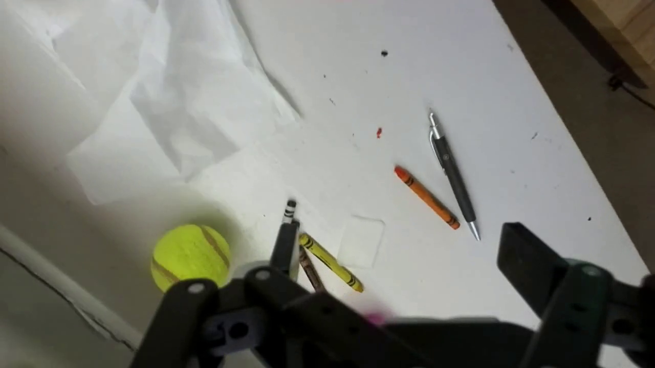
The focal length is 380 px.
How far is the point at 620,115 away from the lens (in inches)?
46.21

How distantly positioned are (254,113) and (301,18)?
85 millimetres

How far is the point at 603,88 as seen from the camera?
3.754ft

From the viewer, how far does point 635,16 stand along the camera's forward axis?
0.417 m

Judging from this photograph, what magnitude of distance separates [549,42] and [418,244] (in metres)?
1.026

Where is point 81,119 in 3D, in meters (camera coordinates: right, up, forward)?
(-0.205, 0.055, 0.309)

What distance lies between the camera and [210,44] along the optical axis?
0.296m

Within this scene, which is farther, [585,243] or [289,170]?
[585,243]

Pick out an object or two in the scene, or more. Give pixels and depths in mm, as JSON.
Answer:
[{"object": "yellow crayon", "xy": [331, 263], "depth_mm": 359}]

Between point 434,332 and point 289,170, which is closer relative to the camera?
point 434,332

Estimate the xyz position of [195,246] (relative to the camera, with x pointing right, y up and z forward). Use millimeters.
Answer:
(-107, -47, 298)

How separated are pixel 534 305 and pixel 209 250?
240 mm

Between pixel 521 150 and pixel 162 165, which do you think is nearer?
pixel 162 165

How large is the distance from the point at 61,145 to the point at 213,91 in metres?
0.136

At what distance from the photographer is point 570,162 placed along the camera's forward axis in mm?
356

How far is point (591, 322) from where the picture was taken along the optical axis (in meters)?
0.086

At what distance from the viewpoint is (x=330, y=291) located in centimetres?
37.5

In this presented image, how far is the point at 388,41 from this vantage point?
31.0cm
